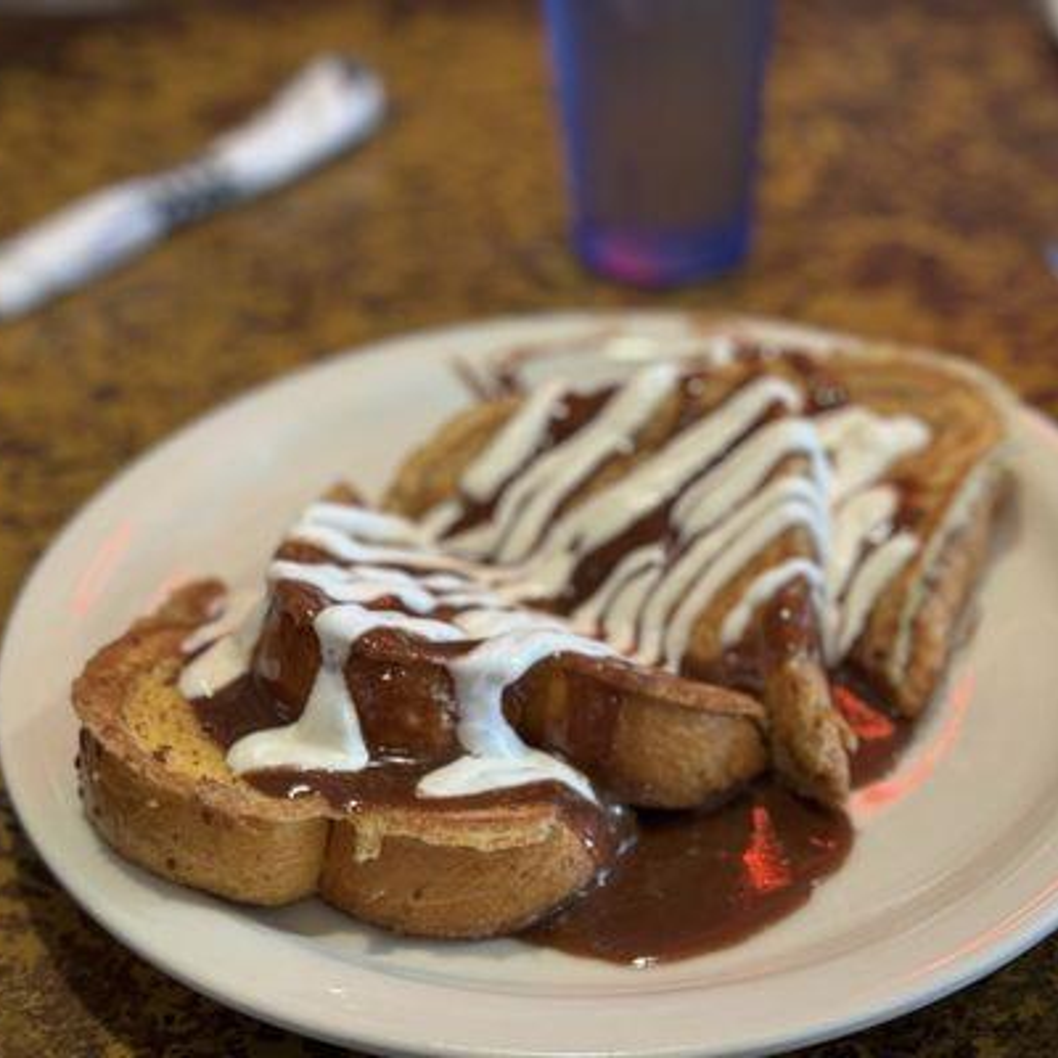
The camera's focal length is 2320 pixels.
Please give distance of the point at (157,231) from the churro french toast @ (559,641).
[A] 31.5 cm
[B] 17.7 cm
[A] 31.5 cm
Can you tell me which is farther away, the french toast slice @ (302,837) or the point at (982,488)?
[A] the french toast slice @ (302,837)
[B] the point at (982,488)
[B] the point at (982,488)
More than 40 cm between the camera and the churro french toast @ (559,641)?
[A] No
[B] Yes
[B] Yes
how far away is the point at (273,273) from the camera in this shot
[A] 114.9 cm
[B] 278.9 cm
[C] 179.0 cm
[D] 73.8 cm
[D] 73.8 cm
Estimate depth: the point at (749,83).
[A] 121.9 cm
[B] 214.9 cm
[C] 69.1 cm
[C] 69.1 cm
